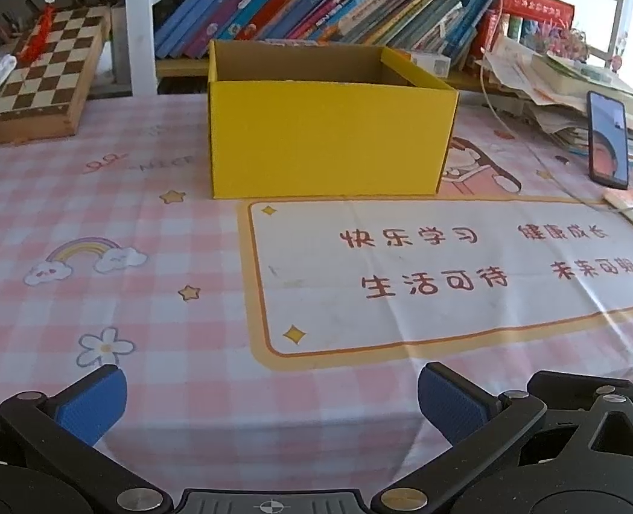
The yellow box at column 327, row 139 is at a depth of 403 mm.
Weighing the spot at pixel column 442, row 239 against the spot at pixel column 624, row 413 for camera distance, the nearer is the spot at pixel column 624, row 413.
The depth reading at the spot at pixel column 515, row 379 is 280 mm.
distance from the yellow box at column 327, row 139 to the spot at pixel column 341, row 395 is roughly 238 mm
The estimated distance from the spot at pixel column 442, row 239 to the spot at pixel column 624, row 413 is 335 mm.
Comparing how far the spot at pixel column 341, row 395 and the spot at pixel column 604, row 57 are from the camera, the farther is the spot at pixel column 604, row 57.
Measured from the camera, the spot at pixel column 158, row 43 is 691 mm away.
